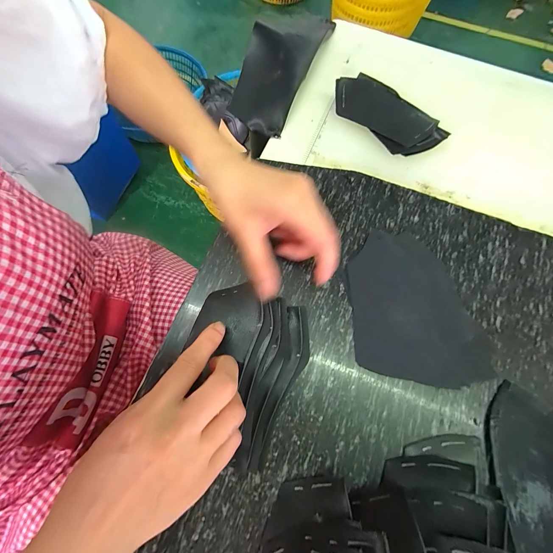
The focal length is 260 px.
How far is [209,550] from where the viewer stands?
0.618 feet

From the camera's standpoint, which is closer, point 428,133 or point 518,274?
point 518,274

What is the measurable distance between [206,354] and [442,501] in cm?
19.1

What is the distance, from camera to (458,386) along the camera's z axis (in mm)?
227

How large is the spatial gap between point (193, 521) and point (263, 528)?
0.052 m

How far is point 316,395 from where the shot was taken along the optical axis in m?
0.224

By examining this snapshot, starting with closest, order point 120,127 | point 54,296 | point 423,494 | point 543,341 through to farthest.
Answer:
point 423,494
point 54,296
point 543,341
point 120,127

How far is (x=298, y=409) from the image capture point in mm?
220

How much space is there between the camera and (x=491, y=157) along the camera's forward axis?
39.1 cm

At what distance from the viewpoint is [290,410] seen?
0.219 m

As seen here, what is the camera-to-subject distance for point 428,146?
0.306 metres

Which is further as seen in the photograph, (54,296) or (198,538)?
(54,296)

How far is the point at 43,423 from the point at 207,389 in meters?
0.250

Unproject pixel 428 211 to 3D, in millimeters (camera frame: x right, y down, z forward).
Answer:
(164, -71, 286)

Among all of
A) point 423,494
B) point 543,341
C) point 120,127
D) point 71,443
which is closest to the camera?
point 423,494

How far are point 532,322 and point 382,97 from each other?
0.963ft

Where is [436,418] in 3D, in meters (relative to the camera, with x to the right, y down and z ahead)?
(0.133, 0.119, 0.220)

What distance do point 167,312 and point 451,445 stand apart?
33.4 cm

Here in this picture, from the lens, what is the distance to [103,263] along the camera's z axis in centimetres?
36.1

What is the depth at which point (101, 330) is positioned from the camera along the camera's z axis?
0.323 m

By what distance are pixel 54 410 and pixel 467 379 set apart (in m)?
0.414

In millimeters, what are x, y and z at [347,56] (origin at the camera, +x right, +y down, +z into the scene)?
(104, -321, 385)
